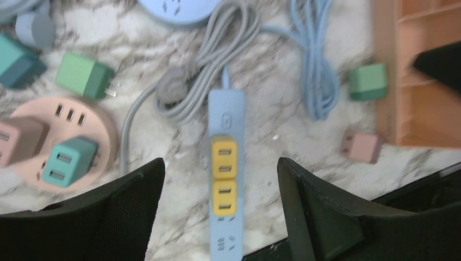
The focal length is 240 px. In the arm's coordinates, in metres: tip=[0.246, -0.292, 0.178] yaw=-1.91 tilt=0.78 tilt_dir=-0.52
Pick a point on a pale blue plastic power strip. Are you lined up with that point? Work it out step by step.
Pale blue plastic power strip: pixel (225, 111)
Where the gripper would land if lowered straight down: (204, 133)
Gap right in the picture ≈ 0.023 m
Gap up in the picture ≈ 0.029 m
Picture right, in the arm's axes = (cos(yaw), sin(yaw)) = (cos(-1.91), sin(-1.91)) = (-0.333, -0.943)
Picture up, in the arm's axes = (-sin(yaw), cos(yaw)) = (0.943, -0.333)
Move = gap right * picture right + gap up * picture up = 0.023 * (-0.333, -0.943) + 0.029 * (0.943, -0.333) = (0.020, -0.031) m
New position = tip + move = (0.246, -0.292) + (0.020, -0.031) = (0.266, -0.323) m
Length of the move = sqrt(0.020^2 + (-0.031)^2) = 0.037 m
Lined up (within 0.02 m)? 0.037 >= 0.02, so no
